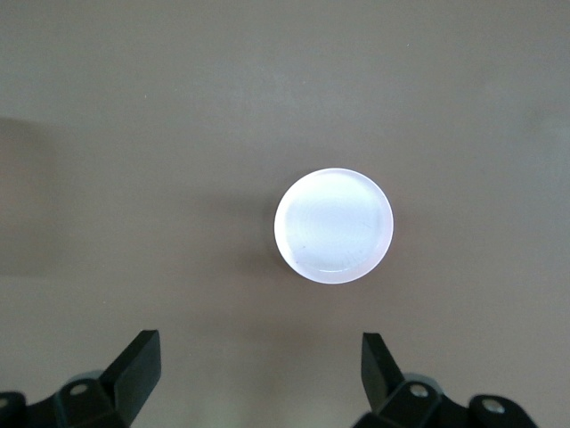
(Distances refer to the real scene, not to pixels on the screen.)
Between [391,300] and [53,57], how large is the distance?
0.651m

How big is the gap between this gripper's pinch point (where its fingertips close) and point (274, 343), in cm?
46.3

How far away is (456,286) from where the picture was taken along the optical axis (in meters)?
0.572

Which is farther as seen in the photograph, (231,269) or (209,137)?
(231,269)

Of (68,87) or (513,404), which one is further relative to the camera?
(68,87)

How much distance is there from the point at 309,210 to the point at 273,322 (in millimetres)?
204

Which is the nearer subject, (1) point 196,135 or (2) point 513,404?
(2) point 513,404

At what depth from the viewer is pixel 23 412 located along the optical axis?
10.1cm

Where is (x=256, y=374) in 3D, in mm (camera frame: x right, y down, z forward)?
(-55, 281, 609)

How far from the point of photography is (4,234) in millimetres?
566

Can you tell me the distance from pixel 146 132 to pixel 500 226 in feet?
1.900

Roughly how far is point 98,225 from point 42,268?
5.10 inches

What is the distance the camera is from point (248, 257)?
0.568 meters

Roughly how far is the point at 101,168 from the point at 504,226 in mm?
651

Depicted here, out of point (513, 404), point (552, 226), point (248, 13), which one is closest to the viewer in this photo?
point (513, 404)

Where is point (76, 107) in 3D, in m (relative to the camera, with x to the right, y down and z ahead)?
(-0.324, -0.166, 0.524)

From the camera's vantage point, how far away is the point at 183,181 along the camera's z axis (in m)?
0.545

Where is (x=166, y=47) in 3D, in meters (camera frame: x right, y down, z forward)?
(-0.179, -0.248, 0.506)

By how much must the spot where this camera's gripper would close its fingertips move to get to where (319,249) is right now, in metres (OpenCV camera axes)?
(0.063, -0.005, 0.393)

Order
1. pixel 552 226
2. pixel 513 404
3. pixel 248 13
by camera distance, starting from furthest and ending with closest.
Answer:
pixel 552 226 > pixel 248 13 > pixel 513 404

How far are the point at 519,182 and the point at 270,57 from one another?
43.1 cm

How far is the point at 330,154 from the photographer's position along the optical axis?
53.3 cm

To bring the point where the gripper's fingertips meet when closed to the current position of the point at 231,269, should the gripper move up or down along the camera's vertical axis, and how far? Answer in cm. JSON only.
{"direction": "down", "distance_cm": 3.0}

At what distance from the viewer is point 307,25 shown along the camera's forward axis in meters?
0.498

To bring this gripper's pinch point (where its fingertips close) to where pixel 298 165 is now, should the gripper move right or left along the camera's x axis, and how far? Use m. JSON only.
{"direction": "right", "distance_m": 0.029}

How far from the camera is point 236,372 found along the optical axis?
60.9 centimetres

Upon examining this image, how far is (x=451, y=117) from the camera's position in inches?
20.44
